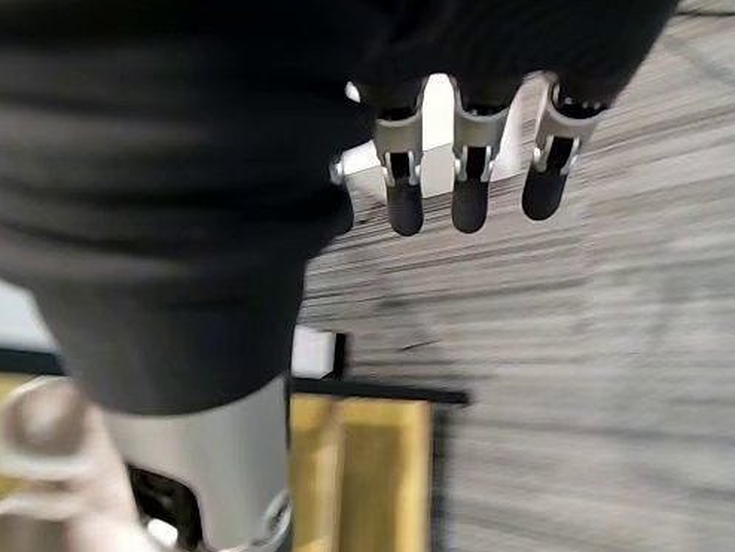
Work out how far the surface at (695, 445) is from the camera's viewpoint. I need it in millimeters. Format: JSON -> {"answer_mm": 497}
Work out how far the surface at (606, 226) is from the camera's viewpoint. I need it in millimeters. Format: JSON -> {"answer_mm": 622}
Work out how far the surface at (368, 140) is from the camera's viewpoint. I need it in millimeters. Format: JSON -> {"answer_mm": 68}
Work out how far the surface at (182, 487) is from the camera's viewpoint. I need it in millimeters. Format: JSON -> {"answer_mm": 69}
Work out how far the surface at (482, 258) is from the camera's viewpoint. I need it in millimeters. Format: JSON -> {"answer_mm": 725}
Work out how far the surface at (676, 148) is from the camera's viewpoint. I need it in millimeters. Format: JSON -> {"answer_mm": 594}
